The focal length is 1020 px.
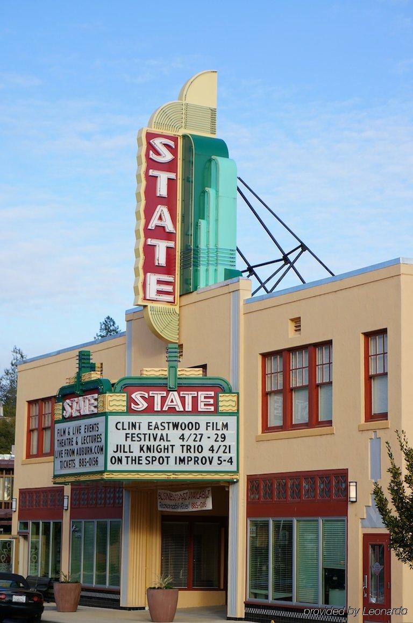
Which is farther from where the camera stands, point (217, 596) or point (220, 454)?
point (217, 596)

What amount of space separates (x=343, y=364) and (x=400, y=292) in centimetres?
259

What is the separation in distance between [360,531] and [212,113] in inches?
565

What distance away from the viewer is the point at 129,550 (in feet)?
101

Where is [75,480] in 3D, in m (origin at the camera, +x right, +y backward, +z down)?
(-3.76, -29.19, 4.83)

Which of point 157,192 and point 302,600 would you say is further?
point 157,192

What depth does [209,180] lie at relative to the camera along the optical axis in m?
29.5

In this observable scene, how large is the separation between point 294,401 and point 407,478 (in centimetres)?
767

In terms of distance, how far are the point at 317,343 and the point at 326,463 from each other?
293cm

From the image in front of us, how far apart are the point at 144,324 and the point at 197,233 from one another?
3888 millimetres

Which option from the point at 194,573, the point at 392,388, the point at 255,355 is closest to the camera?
the point at 392,388

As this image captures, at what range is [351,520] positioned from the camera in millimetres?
22844

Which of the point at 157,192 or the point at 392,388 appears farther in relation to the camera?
the point at 157,192

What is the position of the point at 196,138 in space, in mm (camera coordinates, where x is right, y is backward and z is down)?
(-306, -29688, -5054)

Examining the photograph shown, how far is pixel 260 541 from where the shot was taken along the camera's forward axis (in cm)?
2602

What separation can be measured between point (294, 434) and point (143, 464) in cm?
436

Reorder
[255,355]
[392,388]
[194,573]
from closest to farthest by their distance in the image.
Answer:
[392,388]
[255,355]
[194,573]

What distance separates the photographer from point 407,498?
18.2 meters

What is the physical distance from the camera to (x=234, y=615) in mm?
26203

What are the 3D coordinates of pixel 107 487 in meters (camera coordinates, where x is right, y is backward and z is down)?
(-3.22, -33.03, 5.71)

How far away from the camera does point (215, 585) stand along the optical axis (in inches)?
1268

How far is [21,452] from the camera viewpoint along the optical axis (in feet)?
127

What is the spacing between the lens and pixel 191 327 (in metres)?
29.2
